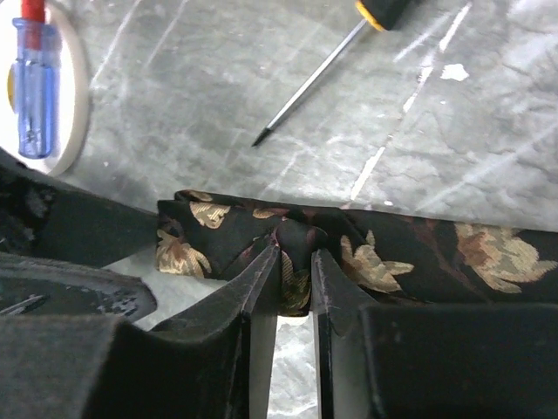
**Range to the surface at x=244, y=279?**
10.6 cm, roughly.

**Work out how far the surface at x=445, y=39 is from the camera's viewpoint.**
13.2 cm, roughly.

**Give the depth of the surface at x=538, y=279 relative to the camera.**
It's about 11.2 cm away.

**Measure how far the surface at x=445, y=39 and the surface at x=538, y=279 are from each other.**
About 8.9 cm apart.

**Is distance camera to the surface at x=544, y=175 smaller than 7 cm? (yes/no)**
No

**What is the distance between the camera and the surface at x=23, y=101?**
Close to 24.2 cm.

